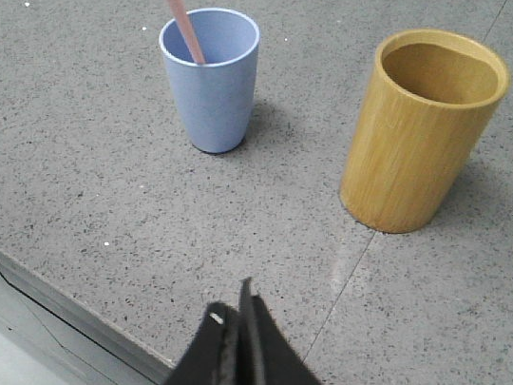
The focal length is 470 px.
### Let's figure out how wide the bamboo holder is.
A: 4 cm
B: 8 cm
B

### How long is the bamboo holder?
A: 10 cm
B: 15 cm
B

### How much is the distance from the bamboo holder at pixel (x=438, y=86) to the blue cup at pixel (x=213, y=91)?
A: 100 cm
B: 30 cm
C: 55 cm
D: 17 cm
D

